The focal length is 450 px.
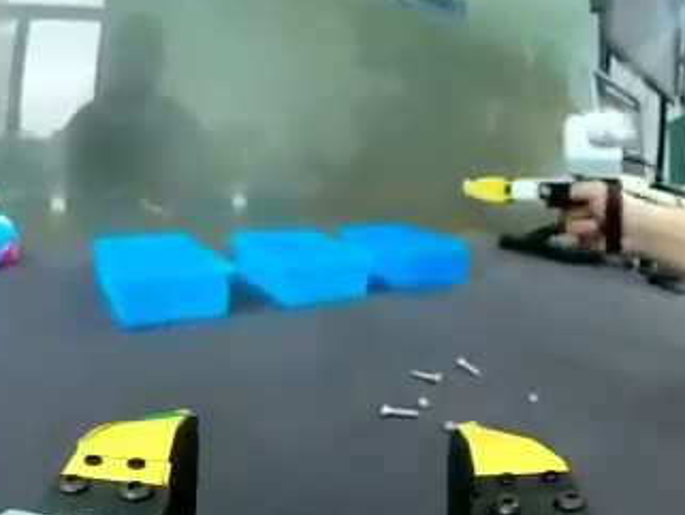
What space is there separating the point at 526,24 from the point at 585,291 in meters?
0.770

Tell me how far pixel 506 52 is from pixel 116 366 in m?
1.084

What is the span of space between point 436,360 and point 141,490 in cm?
38.2

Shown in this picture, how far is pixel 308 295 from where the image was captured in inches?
19.71

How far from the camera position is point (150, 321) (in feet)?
1.304

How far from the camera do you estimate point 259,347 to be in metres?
0.420

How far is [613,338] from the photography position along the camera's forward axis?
46.1cm

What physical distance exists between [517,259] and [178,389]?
0.716 metres

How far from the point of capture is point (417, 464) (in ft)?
0.873

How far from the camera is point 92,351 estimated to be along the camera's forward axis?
35.2 cm

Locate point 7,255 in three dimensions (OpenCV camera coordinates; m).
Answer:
(-0.436, 0.002, 0.473)

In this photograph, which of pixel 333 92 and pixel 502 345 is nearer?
pixel 502 345

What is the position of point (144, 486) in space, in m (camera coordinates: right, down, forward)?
(-0.039, 0.045, 0.075)

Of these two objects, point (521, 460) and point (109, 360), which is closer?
point (521, 460)

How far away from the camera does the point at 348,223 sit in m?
0.826

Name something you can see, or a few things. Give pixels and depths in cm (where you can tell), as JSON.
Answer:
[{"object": "frosted glass wall", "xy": [274, 16]}, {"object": "black table", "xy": [274, 381], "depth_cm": 37.3}]

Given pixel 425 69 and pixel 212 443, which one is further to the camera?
pixel 425 69

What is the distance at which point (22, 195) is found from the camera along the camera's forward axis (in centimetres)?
52.2
